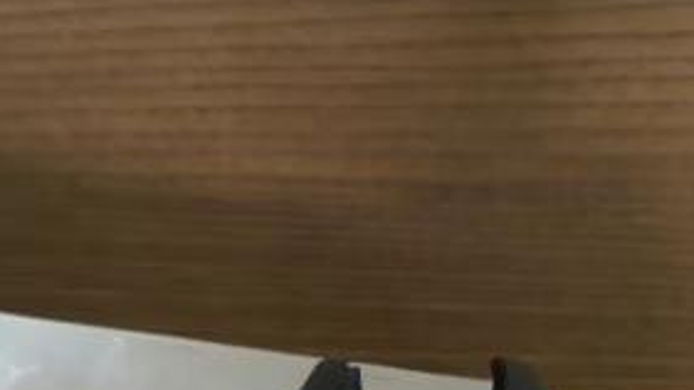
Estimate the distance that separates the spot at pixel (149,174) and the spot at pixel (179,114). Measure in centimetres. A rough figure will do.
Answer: 2 centimeters
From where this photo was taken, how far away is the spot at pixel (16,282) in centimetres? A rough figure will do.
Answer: 24 centimeters
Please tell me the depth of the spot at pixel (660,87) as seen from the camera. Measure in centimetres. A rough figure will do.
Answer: 24 centimeters
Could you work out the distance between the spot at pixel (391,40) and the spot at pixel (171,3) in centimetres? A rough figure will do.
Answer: 7 centimeters
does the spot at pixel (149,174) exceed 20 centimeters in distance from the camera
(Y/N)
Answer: Y
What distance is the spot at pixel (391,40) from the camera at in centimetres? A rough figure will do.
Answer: 26 centimeters
